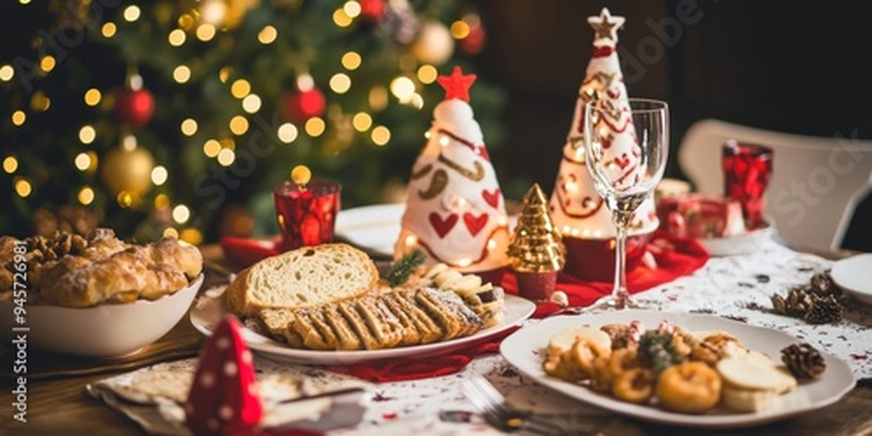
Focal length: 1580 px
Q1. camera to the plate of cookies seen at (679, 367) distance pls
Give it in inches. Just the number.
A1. 46

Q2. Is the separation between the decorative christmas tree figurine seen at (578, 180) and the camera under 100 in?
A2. Yes.

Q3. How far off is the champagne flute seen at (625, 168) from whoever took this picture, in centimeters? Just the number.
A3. 141

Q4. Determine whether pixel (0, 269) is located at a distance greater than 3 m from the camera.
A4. No.

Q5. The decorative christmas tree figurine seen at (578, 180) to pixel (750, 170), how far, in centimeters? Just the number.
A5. 25

